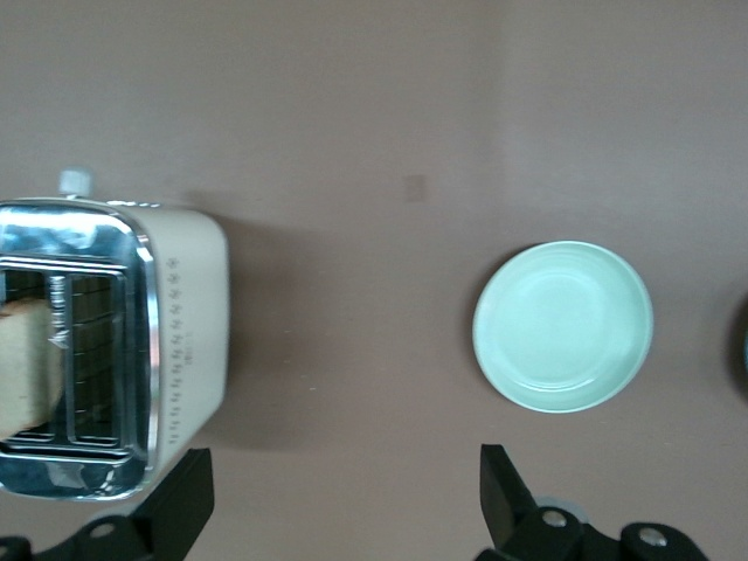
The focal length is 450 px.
If the bread slice stays put, does the gripper need to shift left to align with it? True or false?
True
If a person nudged the pale mint-green plate near (562, 321) into line with the gripper, toward which side of the image would they nudge it?
left
With respect to the camera, is the bread slice moved farther or closer when it's brought to the pale mint-green plate near (562, 321)?
farther
